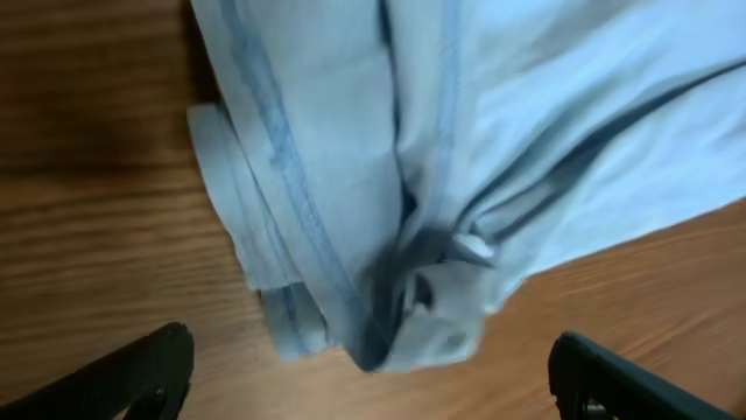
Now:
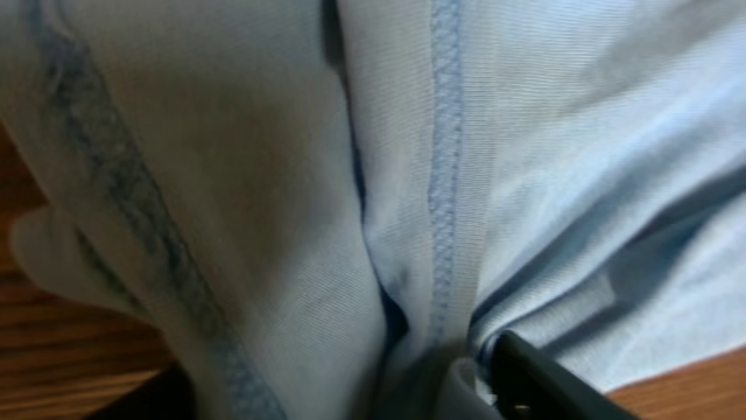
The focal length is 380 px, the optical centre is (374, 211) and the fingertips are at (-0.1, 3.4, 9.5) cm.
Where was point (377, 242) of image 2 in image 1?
[403, 152]
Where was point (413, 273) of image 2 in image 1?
[424, 174]
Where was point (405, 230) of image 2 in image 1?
[421, 146]
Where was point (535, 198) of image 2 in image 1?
[504, 129]
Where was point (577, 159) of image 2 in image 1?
[532, 103]
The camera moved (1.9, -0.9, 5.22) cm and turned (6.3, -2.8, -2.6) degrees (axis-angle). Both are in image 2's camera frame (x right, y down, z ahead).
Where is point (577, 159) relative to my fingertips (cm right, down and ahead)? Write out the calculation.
Same point in image 1: (532, 103)
Lens distortion: small
Corrected for the turn = (532, 103) rotated by (-6.3, 2.8, 2.6) degrees = (554, 153)
Shift in x = 554 − 577 = -23 px
Pixels from centre = 554 − 374 = 180 px
Depth = (focal length × move right − pixels from centre × move ahead) ÷ shift = (380 × 1.9 − 180 × 5.22) ÷ (-23) = (722 − 939.6) ÷ (-23) = -217.6 ÷ (-23) = 9.5 cm
Right of the camera = (x − centre x) × depth ÷ focal length = (577 − 374) × 9.5 ÷ 380 = 5.1 cm
Down from the camera = (y − centre y) × depth ÷ focal length = (159 − 211) × 9.5 ÷ 380 = -1.3 cm
From the fingertips = (right, down, depth) − fingertips = (5.1, -1.3, 9.5) − (-0.1, 3.4, 9.5) = (5.2, -4.7, 0.0) cm
Between the fingers? no
